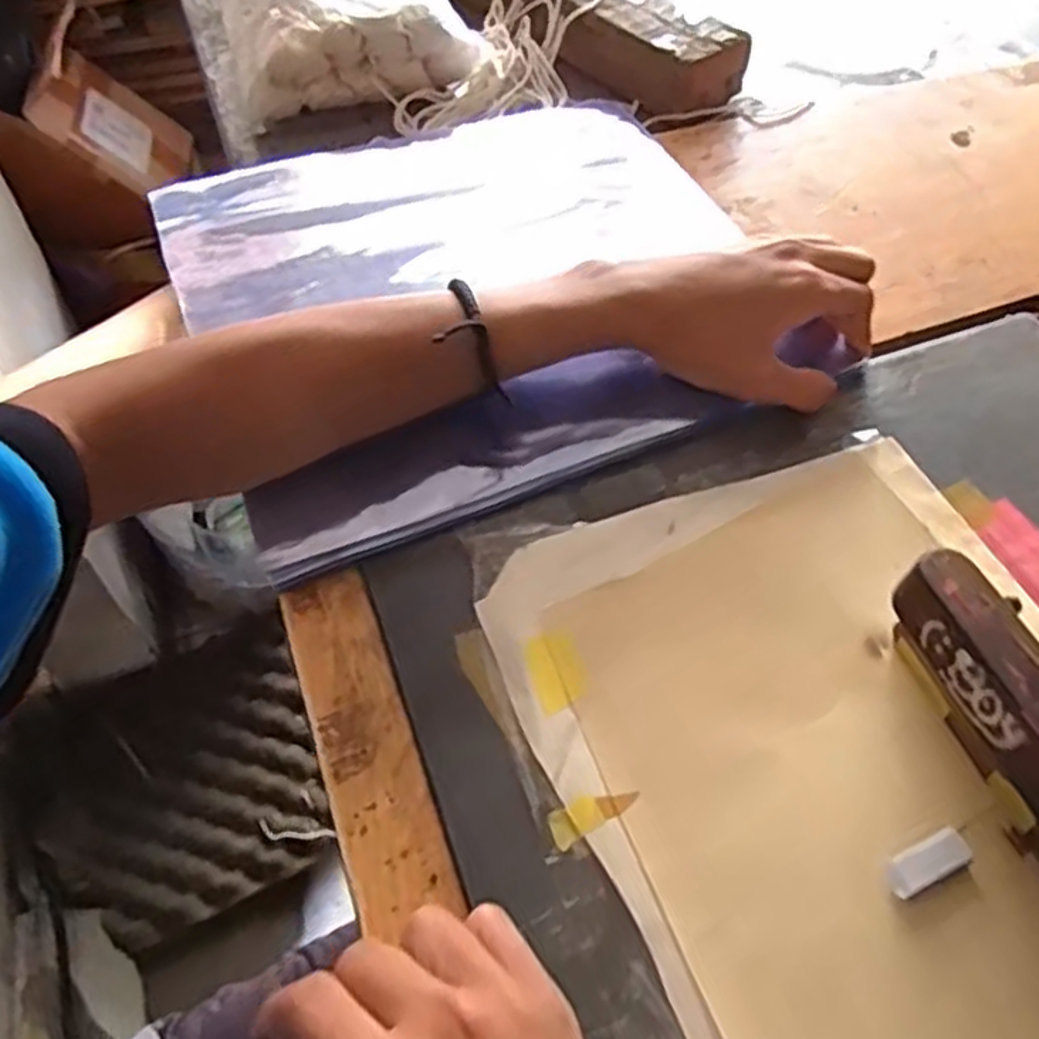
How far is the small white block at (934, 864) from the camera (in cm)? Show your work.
Endpoints: (889, 885), (967, 842)
Real size ≈ 3.1 cm
Apparent size = √((967 − 889)² + (885 − 842)²) = 89 px
Focal length ≈ 880 px
Distance from the camera = focal length × real size / apparent size = 880 × 3.1 / 89 = 30.7 cm
